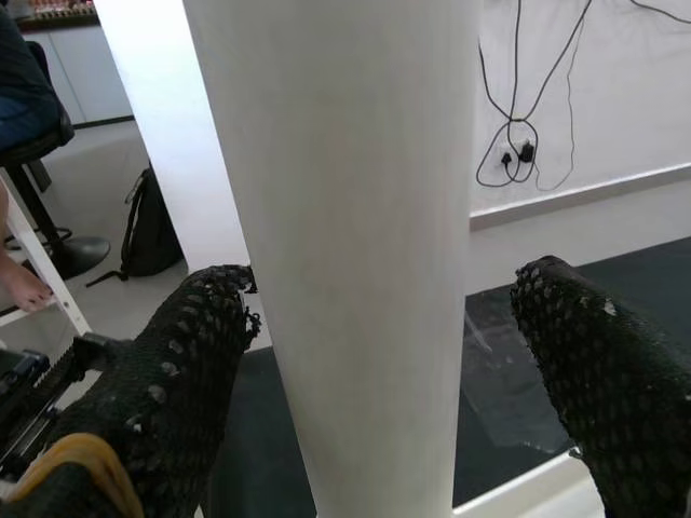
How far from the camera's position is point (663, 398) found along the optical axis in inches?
2.32

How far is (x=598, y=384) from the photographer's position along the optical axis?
0.070 m

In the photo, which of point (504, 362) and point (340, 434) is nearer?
point (340, 434)

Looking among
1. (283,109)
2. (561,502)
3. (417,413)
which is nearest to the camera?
(283,109)

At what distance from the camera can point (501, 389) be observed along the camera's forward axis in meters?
0.292

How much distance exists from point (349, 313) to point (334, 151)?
2.6 centimetres

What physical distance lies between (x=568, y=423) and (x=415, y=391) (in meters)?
0.027

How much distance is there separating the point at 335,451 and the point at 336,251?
4.6cm

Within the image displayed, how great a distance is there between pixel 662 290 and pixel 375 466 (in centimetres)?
37.8

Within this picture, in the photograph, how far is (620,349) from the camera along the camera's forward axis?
68 millimetres

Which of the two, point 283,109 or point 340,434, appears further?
point 340,434

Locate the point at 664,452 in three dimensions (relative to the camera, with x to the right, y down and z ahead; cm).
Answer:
(4.1, 2.6, 5.8)

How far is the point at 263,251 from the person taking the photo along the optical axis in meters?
0.074

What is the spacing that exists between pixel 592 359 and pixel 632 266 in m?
0.387

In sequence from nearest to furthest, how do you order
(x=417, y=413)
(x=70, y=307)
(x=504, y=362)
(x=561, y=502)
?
(x=417, y=413) → (x=561, y=502) → (x=504, y=362) → (x=70, y=307)

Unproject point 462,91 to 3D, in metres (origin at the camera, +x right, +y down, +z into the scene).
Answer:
(0.016, -0.024, 0.064)

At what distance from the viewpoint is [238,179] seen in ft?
0.226

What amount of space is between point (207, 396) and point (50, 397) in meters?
0.206

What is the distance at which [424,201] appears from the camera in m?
0.072

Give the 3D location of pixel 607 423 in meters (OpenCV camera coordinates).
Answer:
(0.039, 0.026, 0.067)

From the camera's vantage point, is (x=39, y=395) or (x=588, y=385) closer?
(x=588, y=385)

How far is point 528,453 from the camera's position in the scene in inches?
10.08

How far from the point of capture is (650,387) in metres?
0.061
